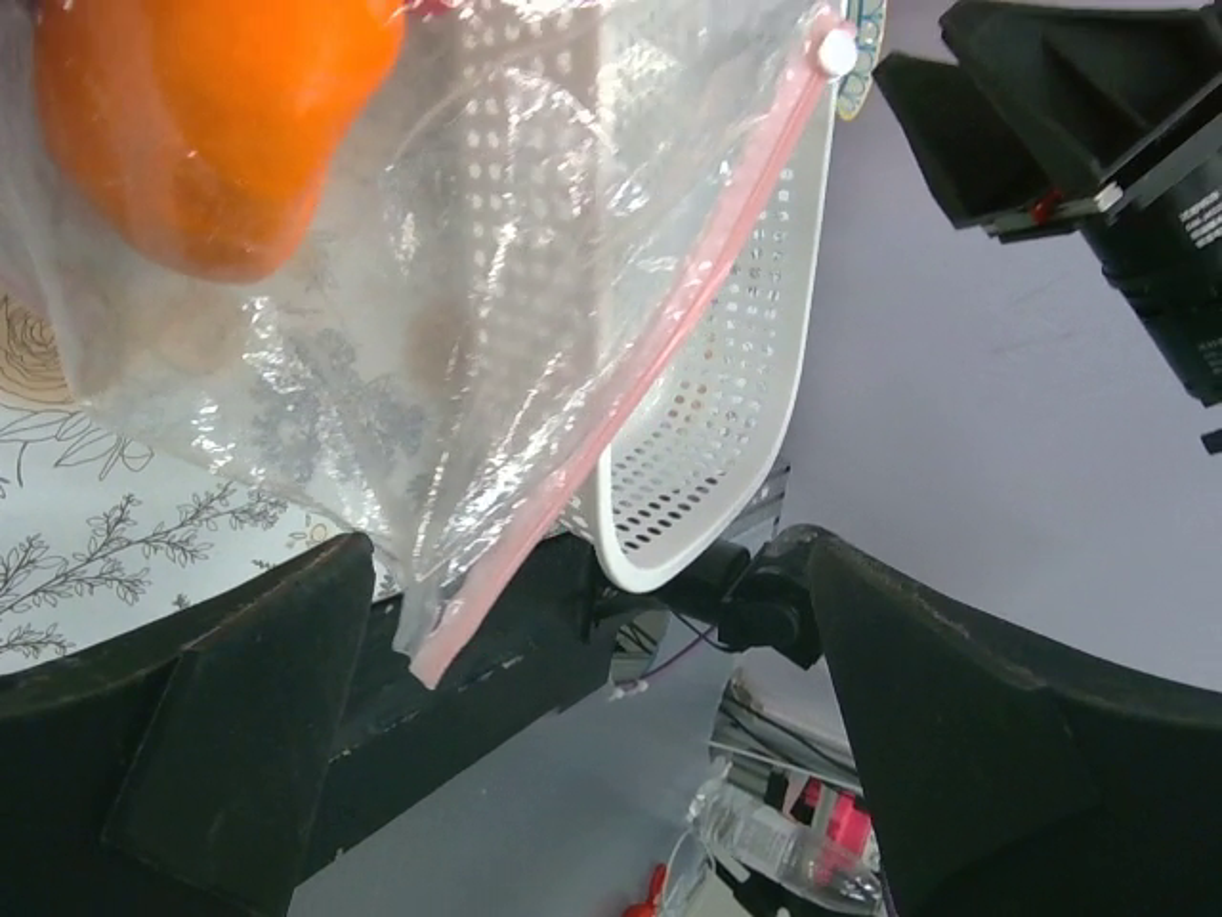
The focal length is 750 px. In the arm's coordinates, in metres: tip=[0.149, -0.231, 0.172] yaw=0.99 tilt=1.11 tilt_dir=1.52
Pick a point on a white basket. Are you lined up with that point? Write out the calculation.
White basket: at (690, 459)
Going straight down, the gripper lands at: (146, 421)
Error right in the image ≈ 0.285 m
Error up in the image ≈ -0.104 m
Image right, in the arm's axes = (cos(yaw), sin(yaw)) = (cos(0.99), sin(0.99)) = (0.549, 0.836)
Image up, in the arm's axes = (-sin(yaw), cos(yaw)) = (-0.836, 0.549)
Move = error right × image right + error up × image up = 0.285 × (0.549, 0.836) + (-0.104) × (-0.836, 0.549) = (0.243, 0.181) m
New position = tip + move = (0.149, -0.231) + (0.243, 0.181) = (0.392, -0.050) m
Length of the move = √(0.243² + 0.181²) = 0.303 m
Lined up (within 0.02 m)? 0.303 ≥ 0.02, so no
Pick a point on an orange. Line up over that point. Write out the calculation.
Orange: at (197, 115)
Going straight down, the gripper lands at: (146, 421)
Error right in the image ≈ -0.018 m (measured in the arm's xy plane; from this camera angle, the point appears right of the landing spot)
Error up in the image ≈ 0.080 m
Image right, in the arm's axes = (cos(yaw), sin(yaw)) = (cos(0.99), sin(0.99)) = (0.549, 0.836)
Image up, in the arm's axes = (-sin(yaw), cos(yaw)) = (-0.836, 0.549)
Move = error right × image right + error up × image up = -0.018 × (0.549, 0.836) + 0.080 × (-0.836, 0.549) = (-0.077, 0.029) m
New position = tip + move = (0.149, -0.231) + (-0.077, 0.029) = (0.072, -0.202) m
Length of the move = √((-0.077)² + 0.029²) = 0.082 m
Already lined up (within 0.02 m)? 0.082 ≥ 0.02, so no
